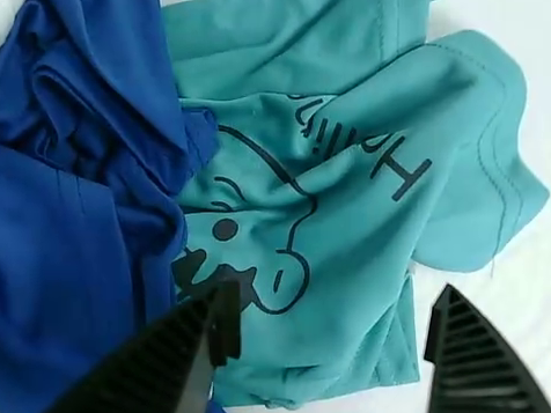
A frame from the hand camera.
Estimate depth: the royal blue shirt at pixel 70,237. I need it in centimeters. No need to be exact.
Around 20 centimeters.
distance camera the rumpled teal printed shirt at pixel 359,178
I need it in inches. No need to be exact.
Around 7 inches.
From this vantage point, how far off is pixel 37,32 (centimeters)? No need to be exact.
Around 19 centimeters.
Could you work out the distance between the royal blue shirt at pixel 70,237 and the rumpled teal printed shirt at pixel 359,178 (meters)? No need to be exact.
Around 0.11 meters.
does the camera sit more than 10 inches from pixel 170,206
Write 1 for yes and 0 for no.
0
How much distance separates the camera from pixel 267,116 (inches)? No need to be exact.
Around 9 inches.
